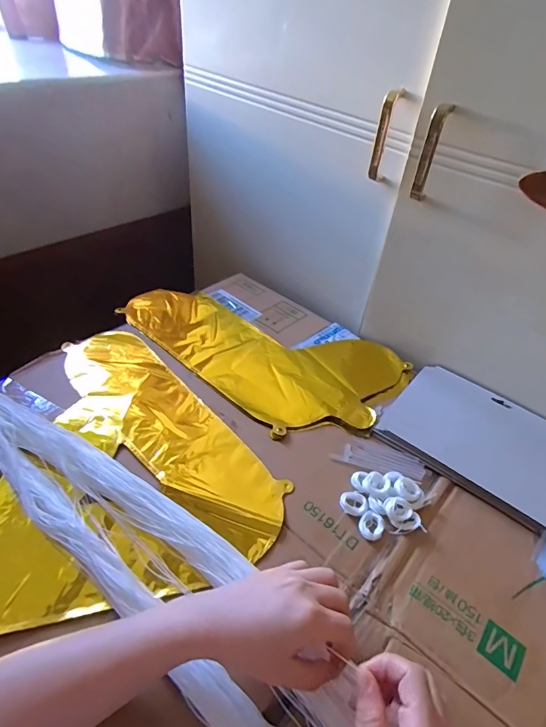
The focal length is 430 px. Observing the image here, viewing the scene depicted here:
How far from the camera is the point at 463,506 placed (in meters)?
0.466

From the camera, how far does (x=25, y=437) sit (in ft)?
1.513

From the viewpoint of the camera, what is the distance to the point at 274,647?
0.293 metres

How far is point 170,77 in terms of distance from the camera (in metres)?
1.013

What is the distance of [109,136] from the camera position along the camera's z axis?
966 mm

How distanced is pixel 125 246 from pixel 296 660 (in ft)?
3.190

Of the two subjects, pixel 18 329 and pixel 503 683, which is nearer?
pixel 503 683

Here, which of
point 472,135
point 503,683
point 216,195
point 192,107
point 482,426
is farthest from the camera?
point 216,195

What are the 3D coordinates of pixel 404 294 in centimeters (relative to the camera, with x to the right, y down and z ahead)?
(19.0, -10.1, 61.9)

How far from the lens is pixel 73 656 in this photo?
29.5cm

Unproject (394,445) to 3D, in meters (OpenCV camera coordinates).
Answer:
(0.146, 0.099, 0.513)

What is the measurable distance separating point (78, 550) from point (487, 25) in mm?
796

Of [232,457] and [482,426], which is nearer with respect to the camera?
[232,457]

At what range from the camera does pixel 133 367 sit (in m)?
0.579

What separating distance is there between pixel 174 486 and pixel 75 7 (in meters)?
1.187

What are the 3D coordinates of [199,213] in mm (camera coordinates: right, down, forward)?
(-168, -341, 969)

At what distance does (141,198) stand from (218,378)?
2.736ft

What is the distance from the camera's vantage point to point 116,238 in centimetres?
100.2

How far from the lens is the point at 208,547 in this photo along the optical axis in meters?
0.387

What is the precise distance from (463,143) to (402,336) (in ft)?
0.875

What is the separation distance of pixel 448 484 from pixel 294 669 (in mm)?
273

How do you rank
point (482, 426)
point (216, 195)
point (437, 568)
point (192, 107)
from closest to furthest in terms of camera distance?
point (437, 568), point (482, 426), point (192, 107), point (216, 195)

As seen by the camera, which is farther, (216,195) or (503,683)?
(216,195)
